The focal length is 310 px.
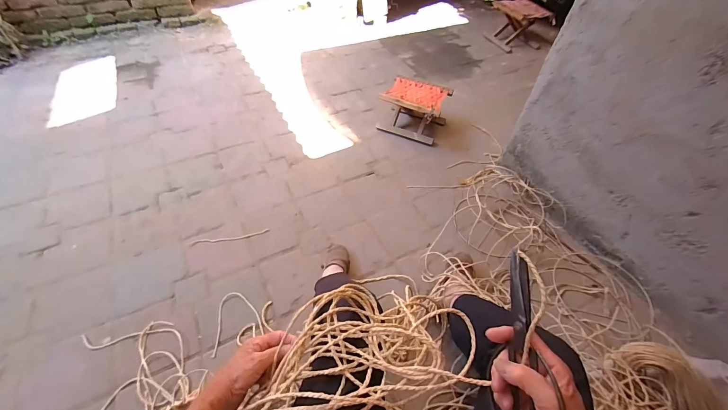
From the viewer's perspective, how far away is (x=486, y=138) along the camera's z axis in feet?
5.134

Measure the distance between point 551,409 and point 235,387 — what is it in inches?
13.90

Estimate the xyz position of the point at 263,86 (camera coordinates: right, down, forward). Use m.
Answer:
(-0.583, -0.687, 1.825)

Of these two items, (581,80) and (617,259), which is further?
(617,259)

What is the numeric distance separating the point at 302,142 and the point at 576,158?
1.099 meters

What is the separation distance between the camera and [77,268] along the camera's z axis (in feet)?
3.300

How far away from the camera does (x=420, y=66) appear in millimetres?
2064

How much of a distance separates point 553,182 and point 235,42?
2.153 metres

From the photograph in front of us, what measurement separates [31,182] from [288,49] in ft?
5.107

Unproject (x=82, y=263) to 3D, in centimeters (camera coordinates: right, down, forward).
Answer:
(-91.3, 18.9, 101.9)

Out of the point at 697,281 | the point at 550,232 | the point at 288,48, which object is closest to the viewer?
the point at 697,281

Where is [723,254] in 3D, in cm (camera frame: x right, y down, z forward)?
(94.9, 13.1, 83.2)

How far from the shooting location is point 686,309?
0.957 m

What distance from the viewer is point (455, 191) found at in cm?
127.1

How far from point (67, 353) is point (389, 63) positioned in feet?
6.664

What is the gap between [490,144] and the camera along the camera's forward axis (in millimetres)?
1540

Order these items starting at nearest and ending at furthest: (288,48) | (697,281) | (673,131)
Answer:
(673,131), (697,281), (288,48)

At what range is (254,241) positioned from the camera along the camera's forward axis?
1.092 m

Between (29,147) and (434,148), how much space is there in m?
1.842

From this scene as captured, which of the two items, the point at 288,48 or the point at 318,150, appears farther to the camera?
the point at 288,48

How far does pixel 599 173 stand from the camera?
1.023 meters

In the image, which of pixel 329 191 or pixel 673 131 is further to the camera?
pixel 329 191

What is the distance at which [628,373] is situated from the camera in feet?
2.521
